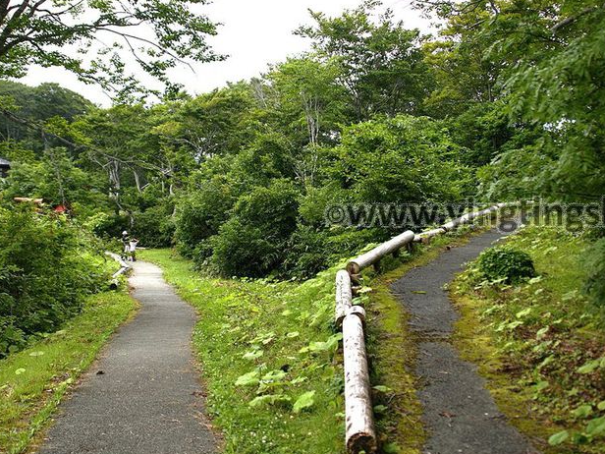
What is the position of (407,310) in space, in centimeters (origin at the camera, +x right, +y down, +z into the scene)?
(164, 132, 893)

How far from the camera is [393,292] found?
1022 centimetres

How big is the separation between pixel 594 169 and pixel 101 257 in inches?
829

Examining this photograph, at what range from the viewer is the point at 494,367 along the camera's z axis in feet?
21.4

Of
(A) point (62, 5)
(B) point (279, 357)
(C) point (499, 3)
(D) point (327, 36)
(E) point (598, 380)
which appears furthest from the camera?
(D) point (327, 36)

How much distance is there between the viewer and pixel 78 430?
18.0ft

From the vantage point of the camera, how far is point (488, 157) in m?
27.3

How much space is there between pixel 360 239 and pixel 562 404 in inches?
403

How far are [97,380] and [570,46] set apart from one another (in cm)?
675

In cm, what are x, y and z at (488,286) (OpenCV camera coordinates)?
(313, 100, 964)

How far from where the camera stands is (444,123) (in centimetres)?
2215

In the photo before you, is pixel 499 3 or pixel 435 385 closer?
pixel 435 385

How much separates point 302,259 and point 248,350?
8982 millimetres

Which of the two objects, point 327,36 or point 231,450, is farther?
point 327,36

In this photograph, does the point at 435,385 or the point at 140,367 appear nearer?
the point at 435,385

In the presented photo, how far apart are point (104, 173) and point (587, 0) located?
4153 cm

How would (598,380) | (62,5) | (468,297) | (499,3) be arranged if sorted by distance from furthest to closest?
1. (499,3)
2. (62,5)
3. (468,297)
4. (598,380)

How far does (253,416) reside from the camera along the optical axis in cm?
586

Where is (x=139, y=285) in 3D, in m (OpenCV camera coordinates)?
(-6.24, 2.24, 20.00)

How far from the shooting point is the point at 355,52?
101ft

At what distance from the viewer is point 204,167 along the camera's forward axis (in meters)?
27.7

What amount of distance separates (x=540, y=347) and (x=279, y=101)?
935 inches

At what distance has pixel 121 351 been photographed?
29.7ft
